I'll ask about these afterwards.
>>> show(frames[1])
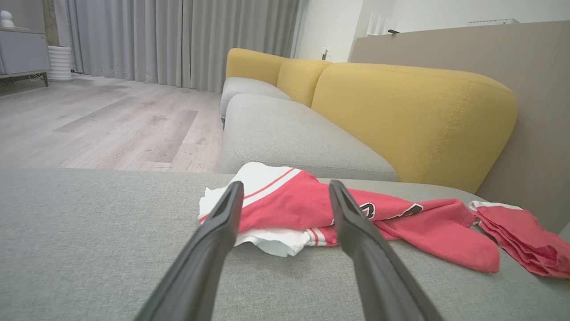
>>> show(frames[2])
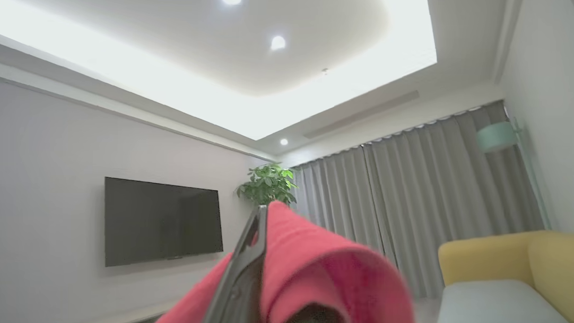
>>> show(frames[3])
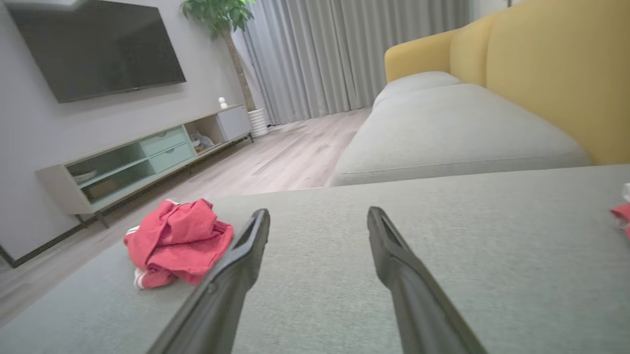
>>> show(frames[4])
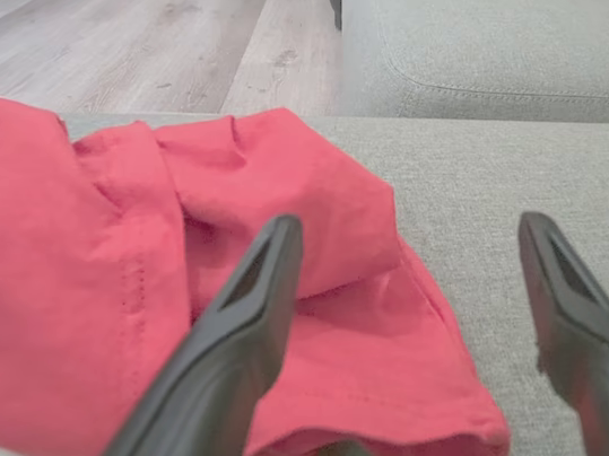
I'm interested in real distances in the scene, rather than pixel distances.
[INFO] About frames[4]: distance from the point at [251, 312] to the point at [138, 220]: 3.7 inches.
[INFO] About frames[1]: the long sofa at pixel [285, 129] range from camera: 30.2 inches.
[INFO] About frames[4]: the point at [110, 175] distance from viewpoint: 7.1 inches.
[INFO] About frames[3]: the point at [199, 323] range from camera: 2.4 inches.
